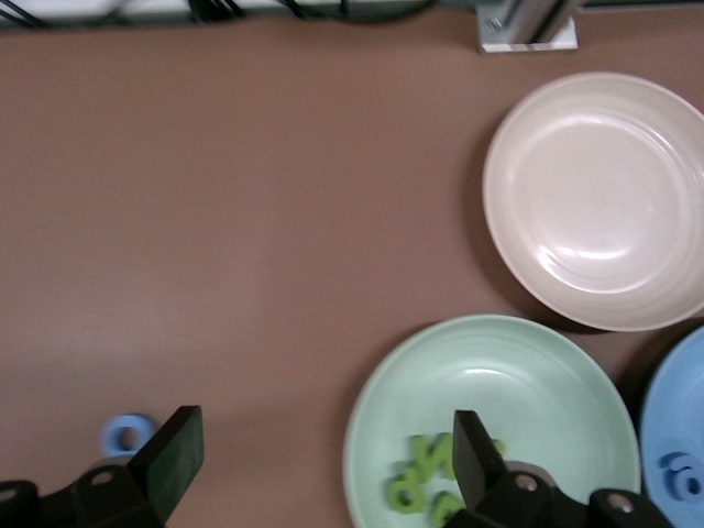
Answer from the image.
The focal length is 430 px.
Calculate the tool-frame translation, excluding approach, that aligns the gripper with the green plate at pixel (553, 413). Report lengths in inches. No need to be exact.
You'd move 6 inches right and 2 inches down.
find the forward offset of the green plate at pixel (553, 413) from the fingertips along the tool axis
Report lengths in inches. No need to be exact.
Around 5 inches forward.
